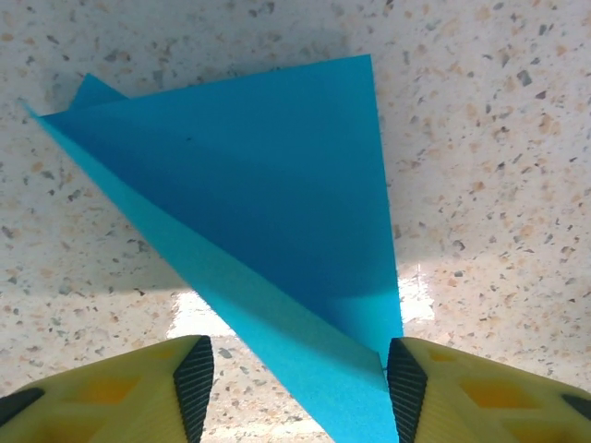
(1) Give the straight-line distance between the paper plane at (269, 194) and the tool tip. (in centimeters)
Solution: 4.3 centimeters
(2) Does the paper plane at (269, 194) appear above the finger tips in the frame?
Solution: yes
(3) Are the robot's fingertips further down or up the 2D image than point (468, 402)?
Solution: up
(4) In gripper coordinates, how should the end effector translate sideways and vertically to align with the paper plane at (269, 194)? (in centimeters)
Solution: left: 0.9 centimeters, up: 3.4 centimeters
